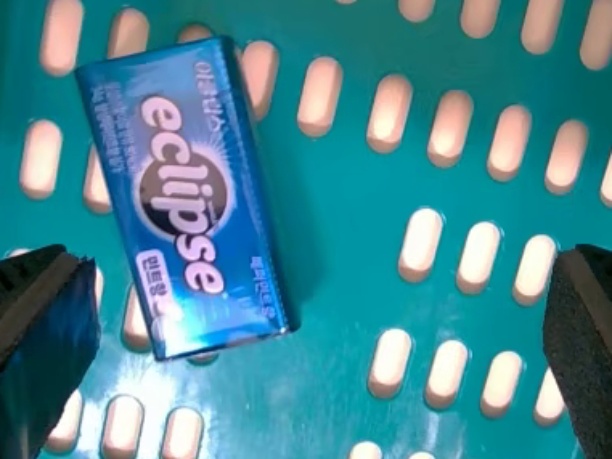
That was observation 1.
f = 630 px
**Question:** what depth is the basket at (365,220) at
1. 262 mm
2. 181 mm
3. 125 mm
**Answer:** 2.

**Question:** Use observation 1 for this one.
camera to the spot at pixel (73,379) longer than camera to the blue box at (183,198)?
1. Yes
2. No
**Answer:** 2.

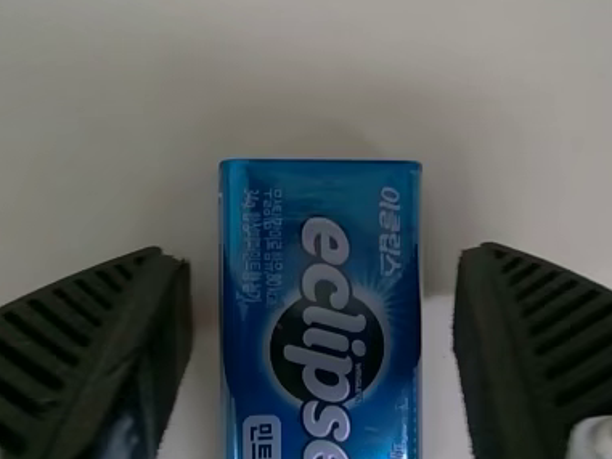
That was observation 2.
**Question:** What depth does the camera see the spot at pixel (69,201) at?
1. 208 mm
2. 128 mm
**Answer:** 2.

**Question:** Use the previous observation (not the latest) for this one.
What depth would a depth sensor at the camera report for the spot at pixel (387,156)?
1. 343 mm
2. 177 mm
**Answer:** 2.

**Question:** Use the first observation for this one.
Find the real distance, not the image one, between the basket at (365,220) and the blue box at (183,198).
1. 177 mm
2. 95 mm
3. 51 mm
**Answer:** 3.

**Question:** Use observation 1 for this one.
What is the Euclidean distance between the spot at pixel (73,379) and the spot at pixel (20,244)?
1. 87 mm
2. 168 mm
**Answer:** 1.

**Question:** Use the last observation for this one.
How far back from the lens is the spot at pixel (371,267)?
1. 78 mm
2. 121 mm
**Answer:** 2.

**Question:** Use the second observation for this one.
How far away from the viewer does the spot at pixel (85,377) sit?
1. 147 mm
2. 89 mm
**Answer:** 2.

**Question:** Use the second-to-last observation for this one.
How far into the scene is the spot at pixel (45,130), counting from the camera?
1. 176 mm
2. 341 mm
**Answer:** 1.

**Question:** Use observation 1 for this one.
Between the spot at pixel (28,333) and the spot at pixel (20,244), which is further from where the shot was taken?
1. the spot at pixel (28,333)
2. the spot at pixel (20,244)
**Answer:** 2.

